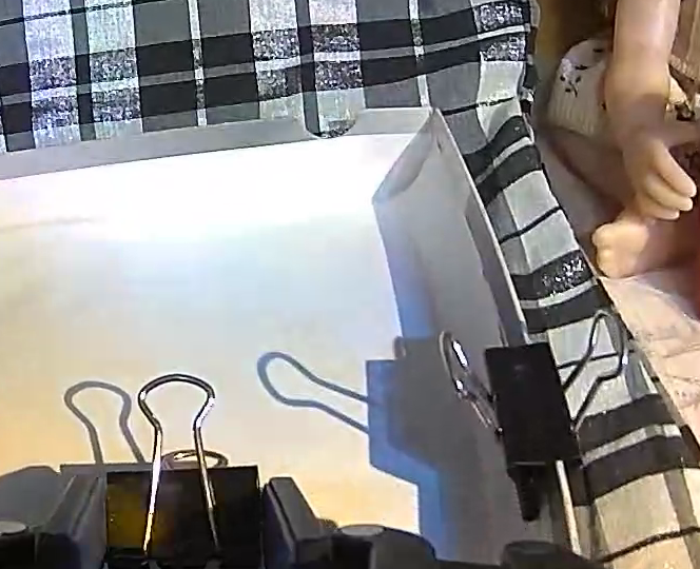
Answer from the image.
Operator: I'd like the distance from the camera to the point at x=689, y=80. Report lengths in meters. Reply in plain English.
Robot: The scene depth at the point at x=689, y=80 is 0.258 m.
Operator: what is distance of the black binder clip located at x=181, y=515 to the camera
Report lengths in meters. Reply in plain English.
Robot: The black binder clip located at x=181, y=515 sits 0.154 m from the camera.
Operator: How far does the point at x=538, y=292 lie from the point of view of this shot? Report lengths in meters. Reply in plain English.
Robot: The point at x=538, y=292 lies at roughly 0.240 m from the camera.
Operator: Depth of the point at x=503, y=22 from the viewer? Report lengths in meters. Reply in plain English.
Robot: From the lens, the point at x=503, y=22 is about 0.286 m away.
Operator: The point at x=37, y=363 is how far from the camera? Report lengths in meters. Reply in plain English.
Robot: Relative to the camera, the point at x=37, y=363 sits at a depth of 0.223 m.
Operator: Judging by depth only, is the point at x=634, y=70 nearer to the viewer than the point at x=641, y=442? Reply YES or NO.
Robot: NO.
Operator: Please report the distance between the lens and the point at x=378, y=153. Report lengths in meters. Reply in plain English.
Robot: The distance between the lens and the point at x=378, y=153 is 0.275 m.
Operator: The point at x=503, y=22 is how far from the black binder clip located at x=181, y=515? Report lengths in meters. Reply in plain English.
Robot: From the black binder clip located at x=181, y=515 to the point at x=503, y=22 it is 0.219 m.
